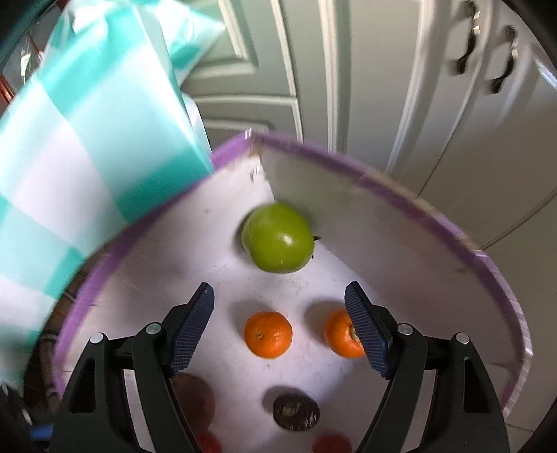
Find the real distance, not the image one, between the surface at [362, 226] and the surface at [267, 49].
340 millimeters.
The surface at [362, 226] and the surface at [267, 49]: which one is nearer to the camera?
The surface at [362, 226].
What's the camera depth reading for the surface at [240, 122]?
468 millimeters.
Quick one: depth of the surface at [143, 131]?
74 millimeters.
Work out how far the surface at [358, 394] is from the camera's viewpoint.
146 millimeters.
Given 200 millimeters, is the surface at [374, 321] nearer the camera than that?
Yes.
